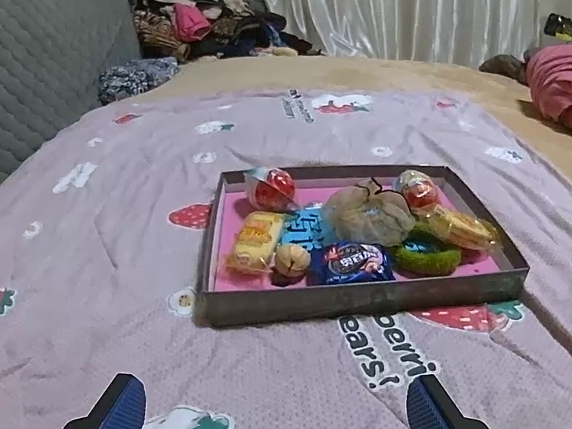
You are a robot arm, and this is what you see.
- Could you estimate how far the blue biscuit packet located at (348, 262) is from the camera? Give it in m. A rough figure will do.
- It's 0.35 meters away.
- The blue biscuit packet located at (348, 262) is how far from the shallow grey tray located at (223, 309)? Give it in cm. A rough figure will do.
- I get 12 centimeters.
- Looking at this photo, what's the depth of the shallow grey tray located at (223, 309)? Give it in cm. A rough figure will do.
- 33 centimeters, roughly.
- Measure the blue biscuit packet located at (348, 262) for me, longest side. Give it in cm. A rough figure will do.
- 7 centimeters, roughly.
